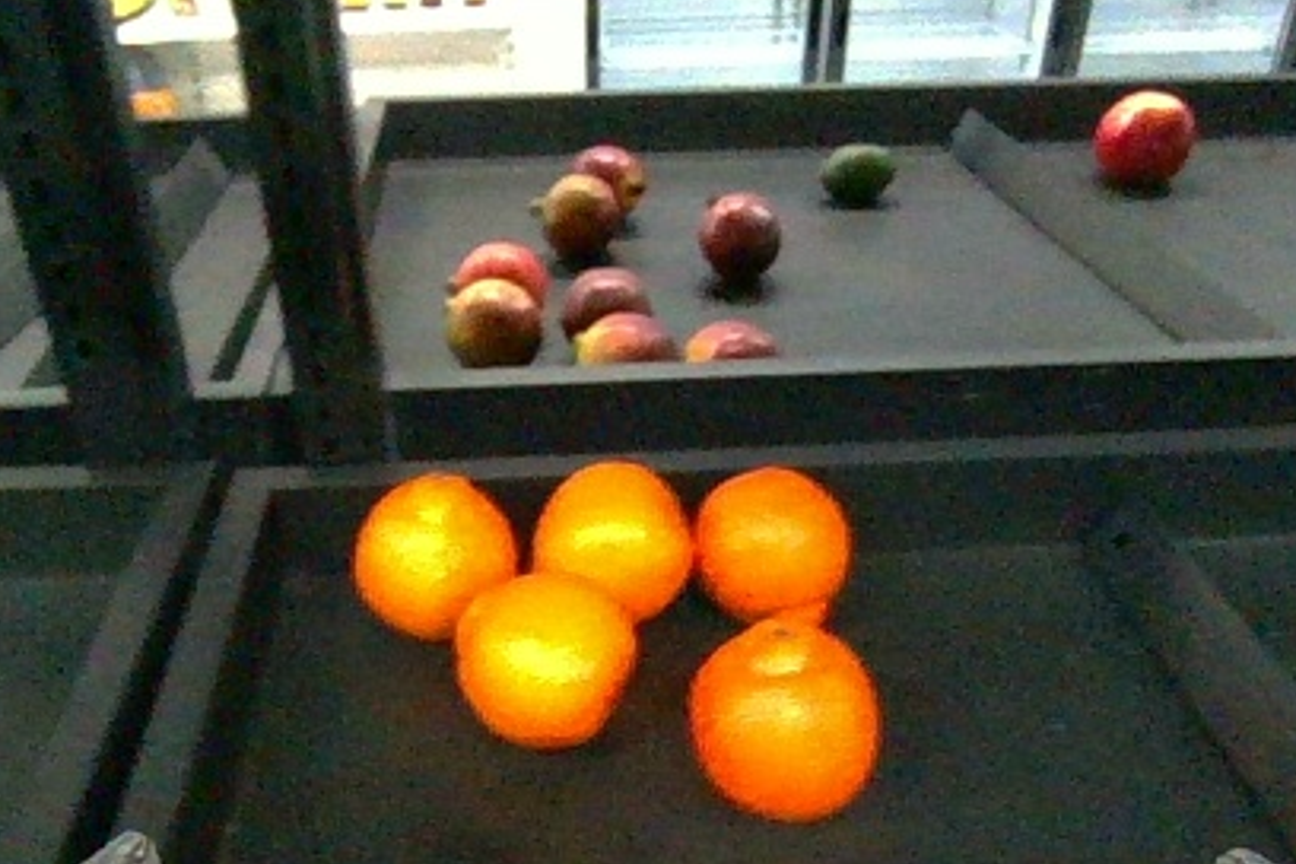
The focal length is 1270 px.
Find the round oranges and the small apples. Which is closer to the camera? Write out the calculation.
Round oranges: pixel (547, 655), depth ≈ 64.0 cm
Small apples: pixel (605, 306), depth ≈ 106.8 cm
Comparison: 64.0 < 106.8
Closer: round oranges
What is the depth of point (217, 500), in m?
0.84
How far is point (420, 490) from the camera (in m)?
0.75
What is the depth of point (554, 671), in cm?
63.9
